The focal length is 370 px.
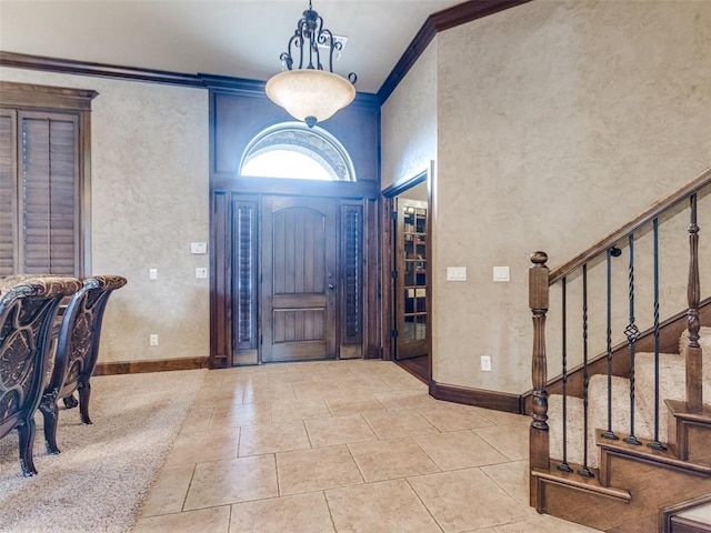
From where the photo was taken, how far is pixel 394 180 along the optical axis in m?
4.38

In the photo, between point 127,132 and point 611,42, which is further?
point 127,132

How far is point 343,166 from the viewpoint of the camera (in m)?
5.03

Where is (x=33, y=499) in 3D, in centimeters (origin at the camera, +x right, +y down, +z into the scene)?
(-161, 117, 188)

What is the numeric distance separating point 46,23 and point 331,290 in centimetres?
382

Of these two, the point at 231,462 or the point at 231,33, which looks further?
the point at 231,33

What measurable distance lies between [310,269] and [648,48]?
3670 millimetres

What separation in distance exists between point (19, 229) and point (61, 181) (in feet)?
2.11

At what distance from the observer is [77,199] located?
407 cm

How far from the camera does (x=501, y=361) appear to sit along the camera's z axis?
308cm

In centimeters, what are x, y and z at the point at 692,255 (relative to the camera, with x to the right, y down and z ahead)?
(143, -4, 159)

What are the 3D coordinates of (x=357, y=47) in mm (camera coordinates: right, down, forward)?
(17, -2207, 3768)

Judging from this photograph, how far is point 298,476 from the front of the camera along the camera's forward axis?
82.7 inches

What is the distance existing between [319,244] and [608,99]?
3.17 meters

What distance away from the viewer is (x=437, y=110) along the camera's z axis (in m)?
3.32

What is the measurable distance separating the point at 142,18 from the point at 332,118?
84.1 inches

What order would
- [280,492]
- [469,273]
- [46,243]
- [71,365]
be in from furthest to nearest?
[46,243], [469,273], [71,365], [280,492]

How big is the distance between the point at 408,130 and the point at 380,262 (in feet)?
5.34

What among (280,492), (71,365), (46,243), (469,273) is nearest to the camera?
(280,492)

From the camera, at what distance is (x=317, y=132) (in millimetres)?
4836

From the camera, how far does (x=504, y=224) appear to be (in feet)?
10.00

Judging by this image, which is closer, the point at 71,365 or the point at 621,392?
the point at 621,392

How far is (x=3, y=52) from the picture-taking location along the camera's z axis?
3.86 m
